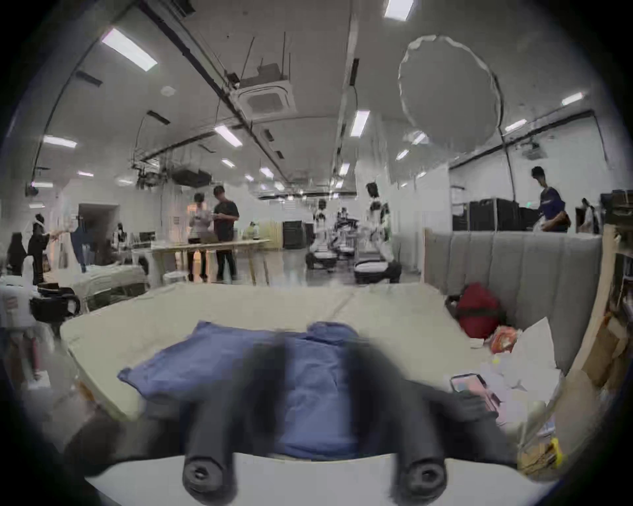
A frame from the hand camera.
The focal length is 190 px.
1. Distance from camera to pixel (183,194): does it exceed 1000 cm? Reply YES or NO.
NO
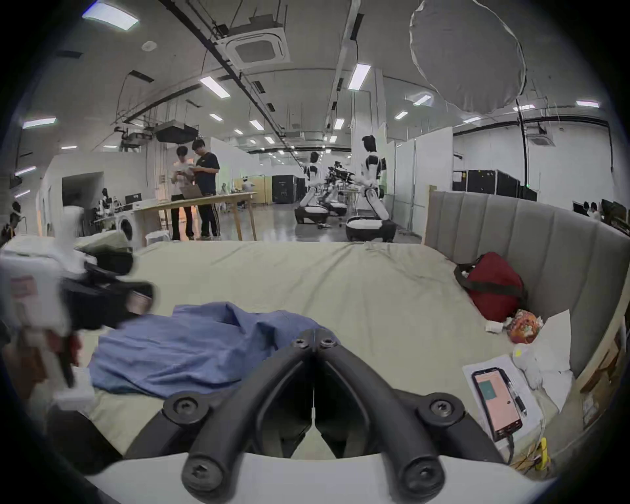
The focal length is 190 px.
2. Distance from camera to pixel (382,258): does it exceed 170 cm? Reply YES or NO.
NO
